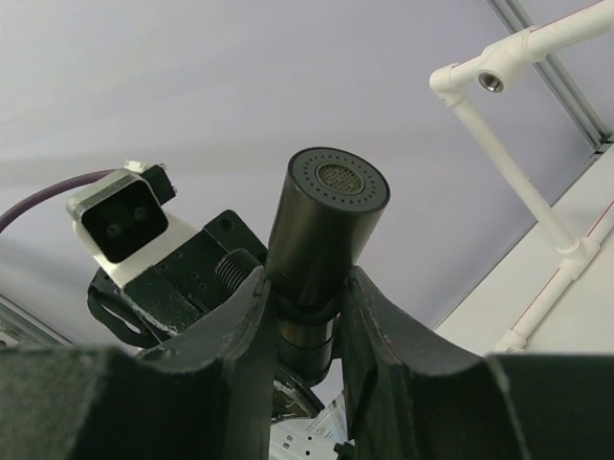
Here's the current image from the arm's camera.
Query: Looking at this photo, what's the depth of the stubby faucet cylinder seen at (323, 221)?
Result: 4.2 inches.
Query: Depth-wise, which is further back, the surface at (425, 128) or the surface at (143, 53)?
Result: The surface at (425, 128).
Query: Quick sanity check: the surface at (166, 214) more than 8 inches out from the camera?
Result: Yes.
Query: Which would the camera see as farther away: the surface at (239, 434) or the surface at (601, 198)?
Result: The surface at (601, 198).
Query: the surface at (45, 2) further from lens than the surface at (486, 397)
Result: Yes.
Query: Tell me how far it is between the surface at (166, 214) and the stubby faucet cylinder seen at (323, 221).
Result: 7.1 inches.
